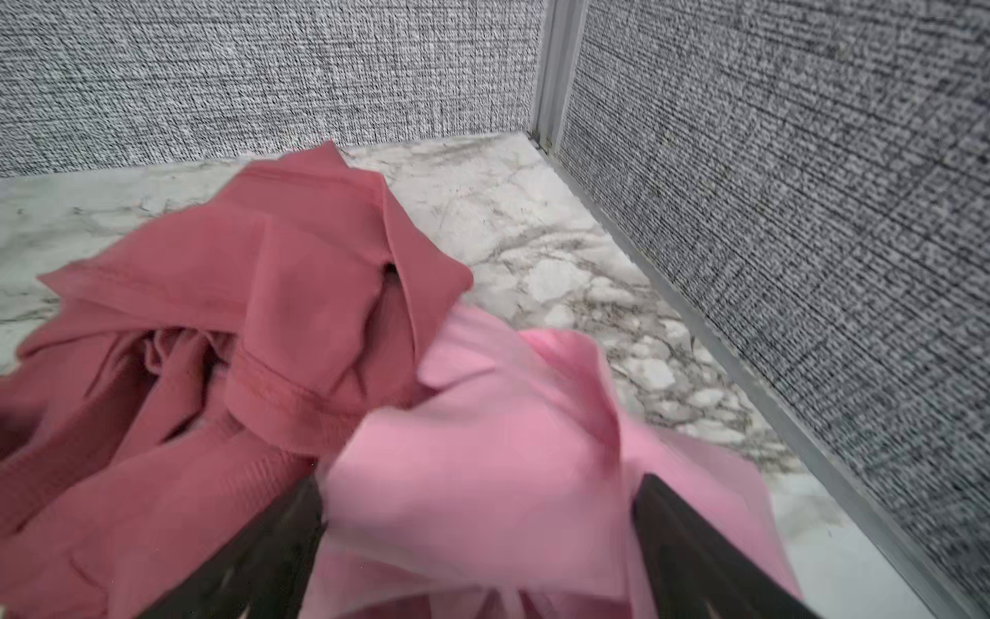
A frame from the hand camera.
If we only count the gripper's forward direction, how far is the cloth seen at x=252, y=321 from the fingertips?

44 millimeters

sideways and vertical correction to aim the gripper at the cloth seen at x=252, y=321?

left by 79 millimeters, up by 26 millimeters

